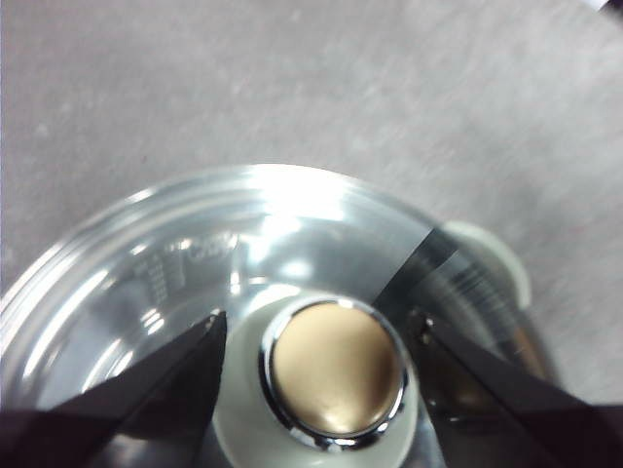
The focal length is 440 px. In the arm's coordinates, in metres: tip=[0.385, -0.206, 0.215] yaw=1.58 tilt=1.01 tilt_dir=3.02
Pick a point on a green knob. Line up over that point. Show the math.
Green knob: at (335, 367)
Where the gripper would land: (314, 332)
Offset right in the image ≈ 0.006 m
Offset up in the image ≈ -0.010 m
Image right, in the arm's axes = (cos(yaw), sin(yaw)) = (cos(1.58), sin(1.58)) = (-0.009, 1.000)
Image up, in the arm's axes = (-sin(yaw), cos(yaw)) = (-1.000, -0.009)
Move = offset right * image right + offset up * image up = 0.006 * (-0.009, 1.000) + (-0.010) * (-1.000, -0.009) = (0.010, 0.006) m
Target = tip + move = (0.385, -0.206) + (0.010, 0.006) = (0.395, -0.200) m
Distance to move = sqrt(0.010^2 + 0.006^2) = 0.012 m
Lined up before moving (within 0.02 m)? 0.012 < 0.02, so yes
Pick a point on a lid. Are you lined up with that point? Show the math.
Lid: at (194, 254)
Where the gripper would land: (314, 332)
Offset right in the image ≈ -0.049 m
Offset up in the image ≈ 0.067 m
Image right, in the arm's axes = (cos(yaw), sin(yaw)) = (cos(1.58), sin(1.58)) = (-0.009, 1.000)
Image up, in the arm's axes = (-sin(yaw), cos(yaw)) = (-1.000, -0.009)
Move = offset right * image right + offset up * image up = -0.049 * (-0.009, 1.000) + 0.067 * (-1.000, -0.009) = (-0.067, -0.050) m
Target = tip + move = (0.385, -0.206) + (-0.067, -0.050) = (0.318, -0.256) m
Distance to move = sqrt((-0.067)^2 + (-0.050)^2) = 0.084 m
Lined up (within 0.02 m)? 0.084 >= 0.02, so no
